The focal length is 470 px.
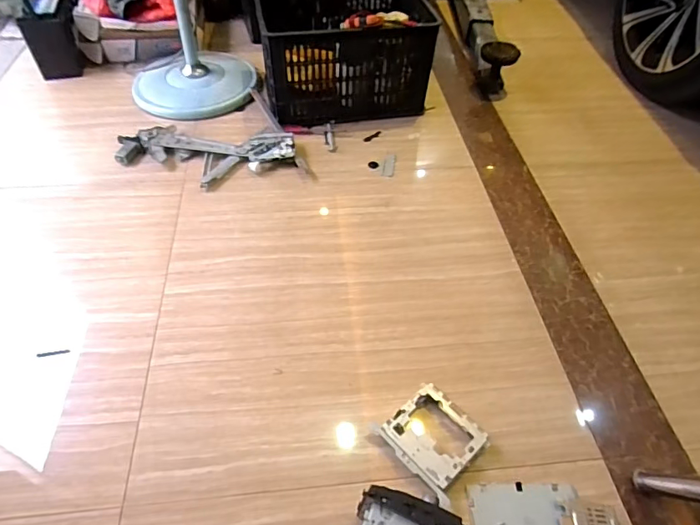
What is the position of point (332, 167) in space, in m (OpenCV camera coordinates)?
(-0.050, -0.263, 1.309)

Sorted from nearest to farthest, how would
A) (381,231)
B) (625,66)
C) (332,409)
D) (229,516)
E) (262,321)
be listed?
(229,516) → (332,409) → (262,321) → (381,231) → (625,66)

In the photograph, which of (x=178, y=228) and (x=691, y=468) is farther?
(x=178, y=228)

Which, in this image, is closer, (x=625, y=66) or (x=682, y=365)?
(x=682, y=365)

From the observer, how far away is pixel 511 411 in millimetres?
874

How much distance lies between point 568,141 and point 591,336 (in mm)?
636

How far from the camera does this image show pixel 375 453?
812 millimetres

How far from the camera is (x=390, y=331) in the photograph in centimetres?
97.3

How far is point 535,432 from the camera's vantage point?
2.797 ft

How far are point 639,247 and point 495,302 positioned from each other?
1.291 feet

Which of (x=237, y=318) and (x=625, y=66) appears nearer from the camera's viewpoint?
(x=237, y=318)

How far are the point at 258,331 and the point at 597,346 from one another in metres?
0.698

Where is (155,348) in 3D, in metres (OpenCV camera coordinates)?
(-0.388, 0.171, 0.942)

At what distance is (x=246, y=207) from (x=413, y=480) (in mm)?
757

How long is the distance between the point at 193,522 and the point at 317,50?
3.783 feet

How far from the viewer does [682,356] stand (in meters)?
0.962

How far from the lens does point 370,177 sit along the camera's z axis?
4.214ft

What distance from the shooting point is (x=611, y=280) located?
41.34 inches

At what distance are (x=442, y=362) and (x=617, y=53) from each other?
1381 millimetres

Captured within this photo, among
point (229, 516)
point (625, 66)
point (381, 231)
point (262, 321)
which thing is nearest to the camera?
point (229, 516)

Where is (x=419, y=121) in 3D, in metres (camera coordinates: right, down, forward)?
(0.219, -0.442, 1.481)

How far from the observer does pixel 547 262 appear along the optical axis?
1.099m

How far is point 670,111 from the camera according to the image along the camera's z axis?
1.459 m
